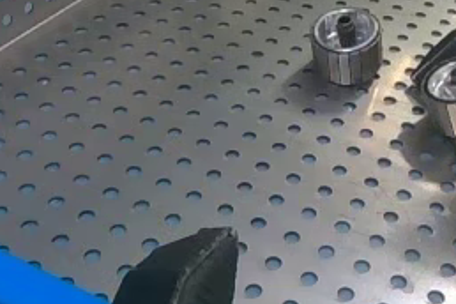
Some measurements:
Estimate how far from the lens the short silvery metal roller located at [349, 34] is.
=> approximately 0.330 metres
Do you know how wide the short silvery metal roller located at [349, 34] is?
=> approximately 0.032 metres
